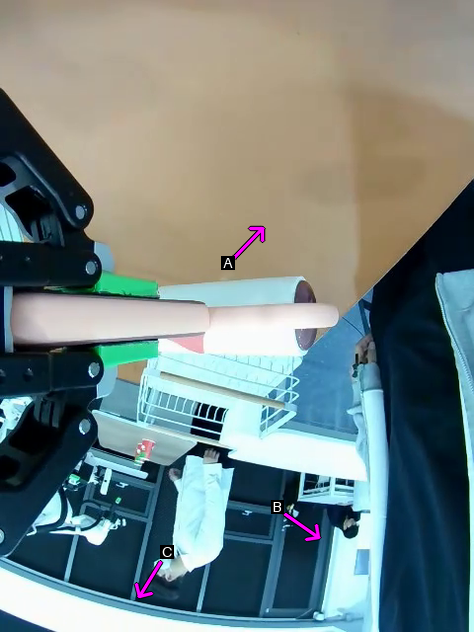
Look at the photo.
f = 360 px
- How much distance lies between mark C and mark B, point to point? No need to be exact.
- 2.69 m
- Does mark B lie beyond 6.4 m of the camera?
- no
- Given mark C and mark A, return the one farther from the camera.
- mark C
